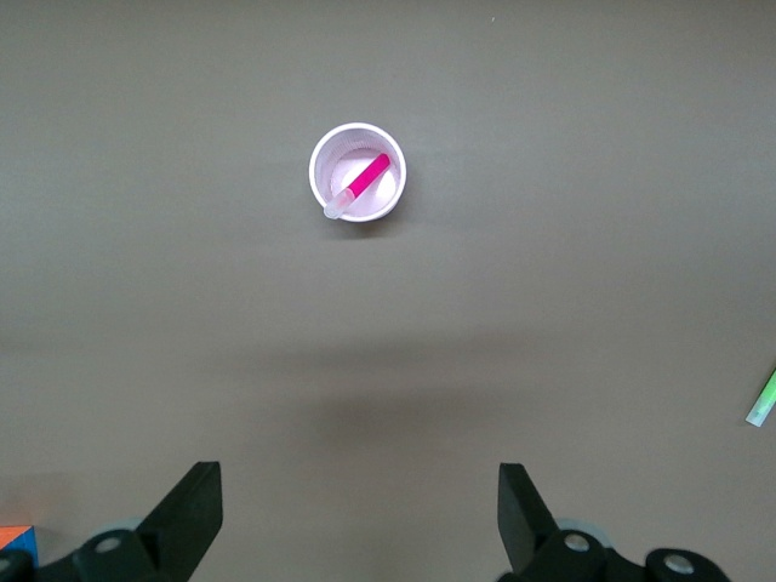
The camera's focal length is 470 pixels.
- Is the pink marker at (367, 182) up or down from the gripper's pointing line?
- Up.
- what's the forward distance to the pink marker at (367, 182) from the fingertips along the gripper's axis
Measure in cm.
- Roughly 30.9 cm.
